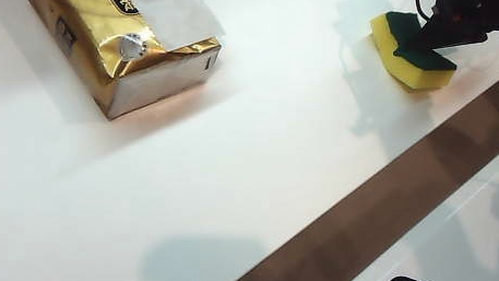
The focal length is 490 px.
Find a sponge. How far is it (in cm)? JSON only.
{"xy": [419, 68], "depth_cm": 55.1}
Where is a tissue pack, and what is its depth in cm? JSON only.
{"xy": [114, 50], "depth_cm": 38.1}
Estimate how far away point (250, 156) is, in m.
0.45
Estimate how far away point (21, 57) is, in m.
0.41
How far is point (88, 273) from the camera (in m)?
0.35
